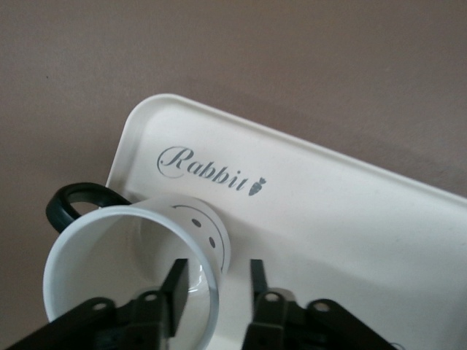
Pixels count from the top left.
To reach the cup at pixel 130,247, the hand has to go left.
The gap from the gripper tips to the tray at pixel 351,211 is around 11 cm.
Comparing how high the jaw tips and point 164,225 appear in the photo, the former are lower.
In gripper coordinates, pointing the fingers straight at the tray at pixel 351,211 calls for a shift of 10 cm right and 3 cm up.
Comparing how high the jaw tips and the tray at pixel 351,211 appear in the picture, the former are lower.
